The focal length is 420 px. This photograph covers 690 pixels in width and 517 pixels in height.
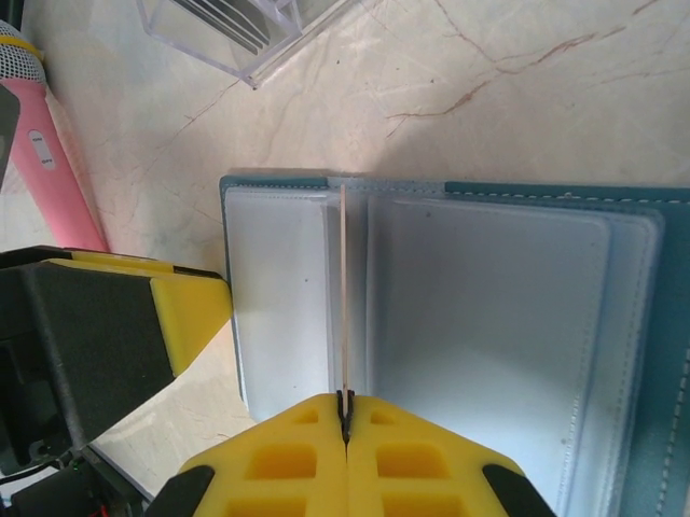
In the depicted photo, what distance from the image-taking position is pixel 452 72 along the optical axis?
4.17 inches

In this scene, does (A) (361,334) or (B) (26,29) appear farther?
(B) (26,29)

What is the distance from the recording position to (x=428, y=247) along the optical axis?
0.117m

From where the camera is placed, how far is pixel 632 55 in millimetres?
82

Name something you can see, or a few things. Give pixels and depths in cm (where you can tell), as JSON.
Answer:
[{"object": "tan credit card", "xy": [344, 302]}, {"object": "open card holder", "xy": [485, 323], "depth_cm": 11.0}, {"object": "table", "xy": [518, 86], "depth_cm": 9.7}]

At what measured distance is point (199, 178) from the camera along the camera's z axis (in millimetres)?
191

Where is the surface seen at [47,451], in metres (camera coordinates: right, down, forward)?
(-0.093, 0.061, 0.134)

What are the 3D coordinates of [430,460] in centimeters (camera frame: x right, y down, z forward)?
(1.5, 3.3, 6.9)

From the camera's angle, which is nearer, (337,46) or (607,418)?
(607,418)

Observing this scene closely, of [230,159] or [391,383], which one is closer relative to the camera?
[391,383]

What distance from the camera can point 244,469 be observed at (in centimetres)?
6.3

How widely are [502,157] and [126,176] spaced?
0.700 ft

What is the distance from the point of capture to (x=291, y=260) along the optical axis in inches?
5.97

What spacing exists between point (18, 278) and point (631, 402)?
163mm

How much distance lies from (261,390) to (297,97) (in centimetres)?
12.0

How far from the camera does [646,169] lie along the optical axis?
0.276 ft

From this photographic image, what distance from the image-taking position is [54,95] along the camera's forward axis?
28.7 centimetres

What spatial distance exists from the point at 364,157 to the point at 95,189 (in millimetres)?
223
